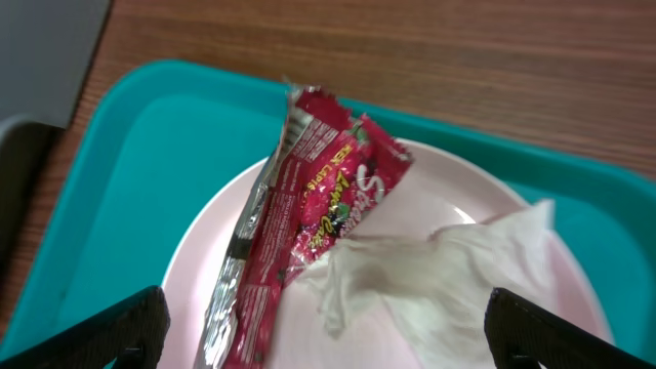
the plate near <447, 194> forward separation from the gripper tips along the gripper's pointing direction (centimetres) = 5
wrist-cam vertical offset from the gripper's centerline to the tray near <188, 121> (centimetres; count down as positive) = -2
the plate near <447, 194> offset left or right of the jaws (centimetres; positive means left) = -5
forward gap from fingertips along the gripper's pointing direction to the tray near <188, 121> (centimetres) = 12
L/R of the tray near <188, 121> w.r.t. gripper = left
